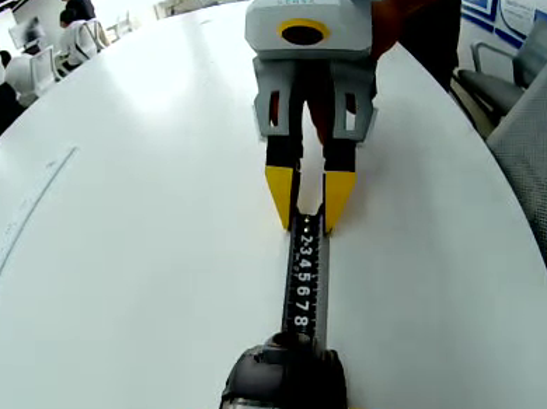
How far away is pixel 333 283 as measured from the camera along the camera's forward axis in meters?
0.19

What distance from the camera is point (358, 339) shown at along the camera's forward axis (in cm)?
16.2

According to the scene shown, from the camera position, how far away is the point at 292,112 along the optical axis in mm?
216

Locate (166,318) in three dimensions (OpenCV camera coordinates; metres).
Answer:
(-0.076, 0.076, 0.186)

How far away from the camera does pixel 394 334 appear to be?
0.16 meters

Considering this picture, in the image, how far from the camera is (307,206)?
9.56 inches

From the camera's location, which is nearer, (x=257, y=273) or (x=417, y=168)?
(x=257, y=273)

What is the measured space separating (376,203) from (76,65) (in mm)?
3688

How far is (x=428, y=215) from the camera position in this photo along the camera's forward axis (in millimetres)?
224

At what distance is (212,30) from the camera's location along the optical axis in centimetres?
83.0

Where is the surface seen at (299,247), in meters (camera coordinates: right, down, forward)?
(0.018, 0.030, 0.209)

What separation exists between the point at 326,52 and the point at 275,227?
13.5 centimetres

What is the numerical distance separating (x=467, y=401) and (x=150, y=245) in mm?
262

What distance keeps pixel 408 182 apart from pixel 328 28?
15.8cm

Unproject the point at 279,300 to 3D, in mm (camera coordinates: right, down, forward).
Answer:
(4, 62, 187)

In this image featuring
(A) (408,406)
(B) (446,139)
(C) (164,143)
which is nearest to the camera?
(A) (408,406)

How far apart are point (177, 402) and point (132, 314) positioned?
0.248 ft

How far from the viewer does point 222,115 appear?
370mm

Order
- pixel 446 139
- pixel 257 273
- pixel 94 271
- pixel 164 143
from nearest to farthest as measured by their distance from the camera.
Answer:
pixel 257 273 → pixel 94 271 → pixel 446 139 → pixel 164 143

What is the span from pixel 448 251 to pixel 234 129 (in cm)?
25.7

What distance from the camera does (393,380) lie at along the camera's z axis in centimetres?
14.1

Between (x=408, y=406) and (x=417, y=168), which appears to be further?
(x=417, y=168)
